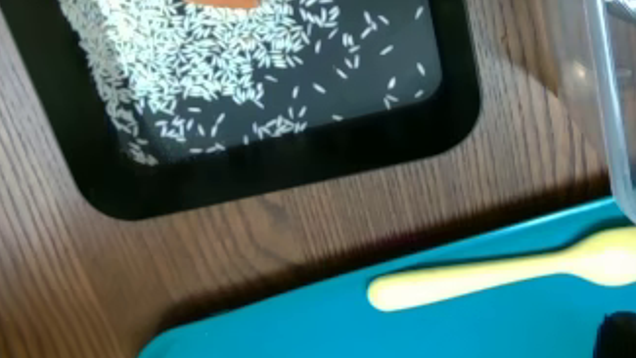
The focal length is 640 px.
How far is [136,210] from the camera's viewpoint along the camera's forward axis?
0.301 m

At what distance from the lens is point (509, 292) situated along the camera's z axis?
0.360m

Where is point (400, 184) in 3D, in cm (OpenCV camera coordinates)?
(4.2, 0.2, 33.5)

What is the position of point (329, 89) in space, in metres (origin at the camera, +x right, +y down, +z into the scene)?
(0.005, -0.044, 0.308)

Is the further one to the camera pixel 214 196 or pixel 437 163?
pixel 437 163

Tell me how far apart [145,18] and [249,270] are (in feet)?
0.492

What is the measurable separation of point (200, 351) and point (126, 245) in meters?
0.079

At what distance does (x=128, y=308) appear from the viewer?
1.223 feet

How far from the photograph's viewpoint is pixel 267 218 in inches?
13.57

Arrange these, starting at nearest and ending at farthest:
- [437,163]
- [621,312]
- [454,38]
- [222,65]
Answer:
[454,38], [222,65], [437,163], [621,312]

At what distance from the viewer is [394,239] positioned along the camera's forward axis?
350 millimetres

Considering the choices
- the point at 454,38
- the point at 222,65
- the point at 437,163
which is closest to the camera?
the point at 454,38

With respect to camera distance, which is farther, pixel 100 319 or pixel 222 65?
pixel 100 319

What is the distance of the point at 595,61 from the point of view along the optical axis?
207 millimetres

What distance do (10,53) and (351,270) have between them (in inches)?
8.29

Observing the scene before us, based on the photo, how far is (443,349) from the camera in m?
0.378

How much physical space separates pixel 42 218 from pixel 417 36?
8.79 inches

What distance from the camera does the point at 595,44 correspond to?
204 millimetres

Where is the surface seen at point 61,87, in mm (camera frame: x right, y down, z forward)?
(-120, -43, 289)

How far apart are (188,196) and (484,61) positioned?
0.156m

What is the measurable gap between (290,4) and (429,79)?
2.98 inches

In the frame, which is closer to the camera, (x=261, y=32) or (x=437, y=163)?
(x=261, y=32)

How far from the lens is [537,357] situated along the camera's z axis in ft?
1.243
